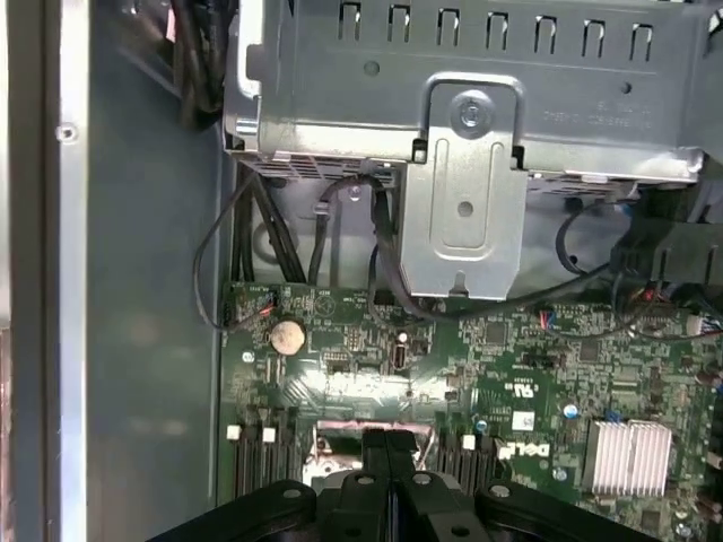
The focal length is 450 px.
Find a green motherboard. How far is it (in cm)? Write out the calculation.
Pixel: (501, 398)
Opposite edges: (222, 390), (709, 432)
Size in the image = √((709 − 222)² + (432 − 390)²) = 489 px
Actual size ≈ 30.5 cm
Distance from the camera = focal length × actual size ÷ size in the image = 450 × 30.5 ÷ 489 = 28.1 cm
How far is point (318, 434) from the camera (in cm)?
27.5
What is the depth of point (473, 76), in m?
0.175
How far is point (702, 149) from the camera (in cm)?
16.8
